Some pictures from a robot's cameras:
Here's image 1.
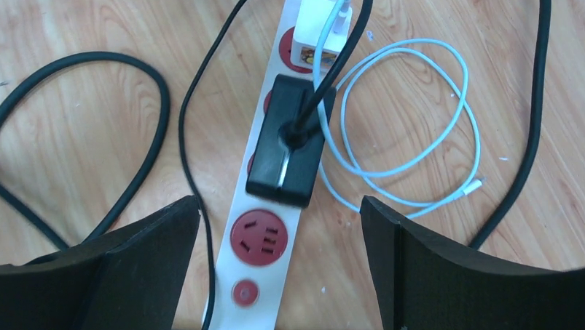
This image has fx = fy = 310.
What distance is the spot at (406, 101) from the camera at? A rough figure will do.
10 inches
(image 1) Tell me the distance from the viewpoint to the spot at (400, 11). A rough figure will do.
10 inches
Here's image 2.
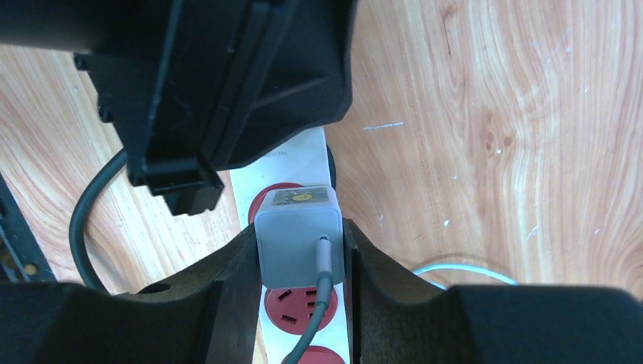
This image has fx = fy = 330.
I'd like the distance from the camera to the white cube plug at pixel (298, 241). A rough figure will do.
5 inches
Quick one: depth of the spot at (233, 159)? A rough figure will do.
4 inches
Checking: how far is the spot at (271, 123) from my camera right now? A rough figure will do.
4 inches
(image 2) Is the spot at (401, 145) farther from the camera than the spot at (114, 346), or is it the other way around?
the spot at (401, 145)
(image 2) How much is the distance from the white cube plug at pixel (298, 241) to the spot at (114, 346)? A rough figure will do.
3 inches
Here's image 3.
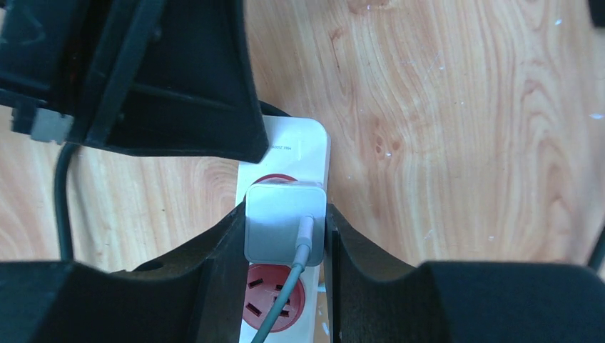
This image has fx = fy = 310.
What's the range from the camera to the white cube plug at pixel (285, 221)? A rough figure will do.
5 inches
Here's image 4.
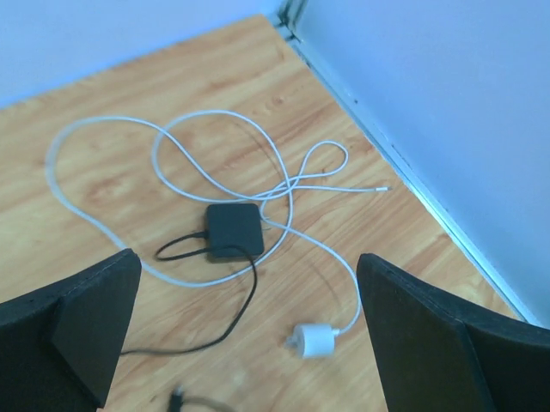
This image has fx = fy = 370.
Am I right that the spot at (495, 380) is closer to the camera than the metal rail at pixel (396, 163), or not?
yep
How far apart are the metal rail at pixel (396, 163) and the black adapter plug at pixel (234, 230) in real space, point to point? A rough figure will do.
13 inches
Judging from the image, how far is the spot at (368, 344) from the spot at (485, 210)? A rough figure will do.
11 inches
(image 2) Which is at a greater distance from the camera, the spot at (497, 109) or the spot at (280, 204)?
the spot at (497, 109)
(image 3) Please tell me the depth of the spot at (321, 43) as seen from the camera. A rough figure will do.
8 inches
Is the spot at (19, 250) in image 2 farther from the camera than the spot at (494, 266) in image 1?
yep
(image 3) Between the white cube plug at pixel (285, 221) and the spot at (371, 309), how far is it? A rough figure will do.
3 inches
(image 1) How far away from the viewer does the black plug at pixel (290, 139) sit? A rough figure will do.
6 inches
